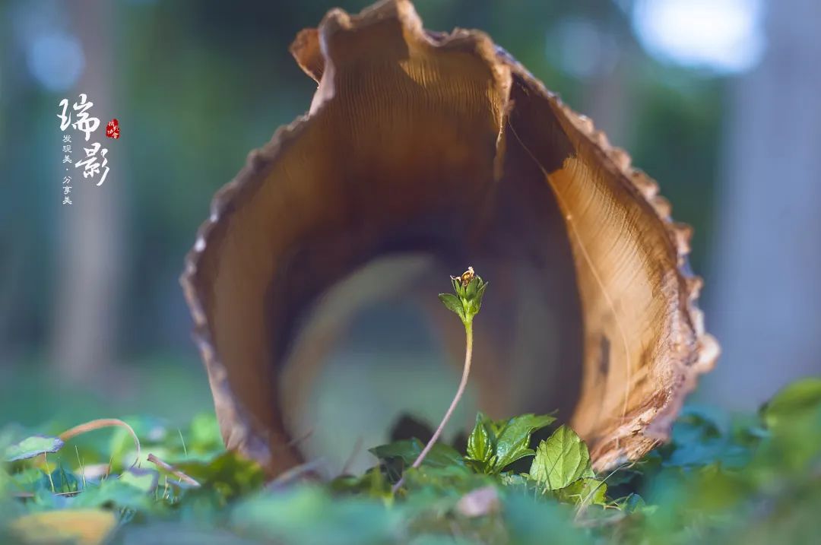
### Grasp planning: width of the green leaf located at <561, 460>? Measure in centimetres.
1.6 cm

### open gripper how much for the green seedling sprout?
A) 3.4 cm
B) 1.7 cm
B) 1.7 cm

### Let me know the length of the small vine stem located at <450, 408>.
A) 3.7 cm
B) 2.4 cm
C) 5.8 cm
C) 5.8 cm

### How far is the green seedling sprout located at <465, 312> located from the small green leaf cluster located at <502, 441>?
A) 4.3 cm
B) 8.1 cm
A) 4.3 cm

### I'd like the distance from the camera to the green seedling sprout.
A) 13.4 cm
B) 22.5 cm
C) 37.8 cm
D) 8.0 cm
C) 37.8 cm

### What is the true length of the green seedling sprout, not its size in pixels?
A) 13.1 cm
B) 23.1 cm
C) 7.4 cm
C) 7.4 cm

